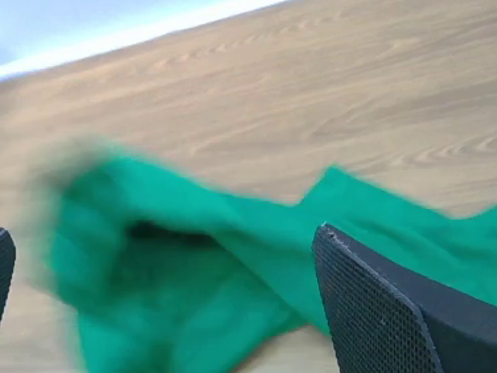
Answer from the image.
From the camera, how far is the green cloth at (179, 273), in cm? 51.9
